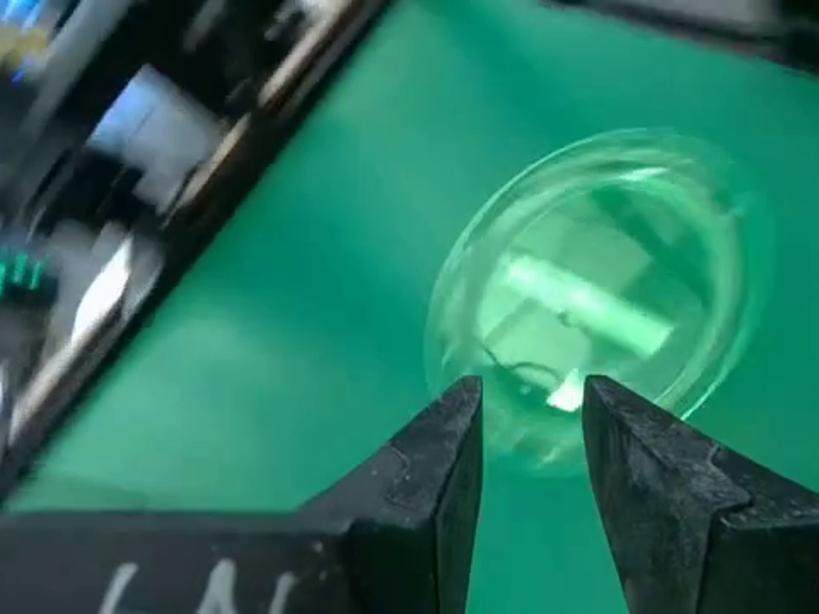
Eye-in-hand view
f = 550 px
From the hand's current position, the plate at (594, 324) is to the right.
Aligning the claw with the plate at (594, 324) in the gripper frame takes 3.7 centimeters right and 3.5 centimeters down.
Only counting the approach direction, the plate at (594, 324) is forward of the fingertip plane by 13.5 centimeters.
